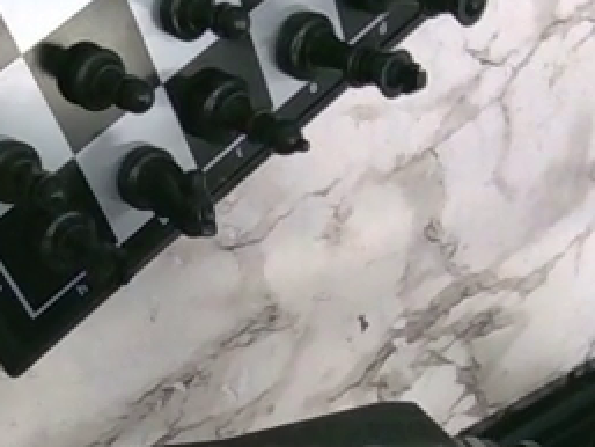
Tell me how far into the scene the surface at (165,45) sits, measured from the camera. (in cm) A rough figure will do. I'd estimate 27cm.
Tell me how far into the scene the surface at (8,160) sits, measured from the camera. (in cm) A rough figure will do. I'd estimate 24cm.
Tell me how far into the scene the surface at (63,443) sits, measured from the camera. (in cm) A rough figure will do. I'd estimate 31cm.
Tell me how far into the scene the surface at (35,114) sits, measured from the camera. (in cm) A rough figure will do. I'd estimate 25cm.
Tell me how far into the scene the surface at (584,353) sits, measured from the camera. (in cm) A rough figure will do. I'd estimate 57cm.
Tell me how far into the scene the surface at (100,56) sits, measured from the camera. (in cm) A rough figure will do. I'd estimate 25cm.
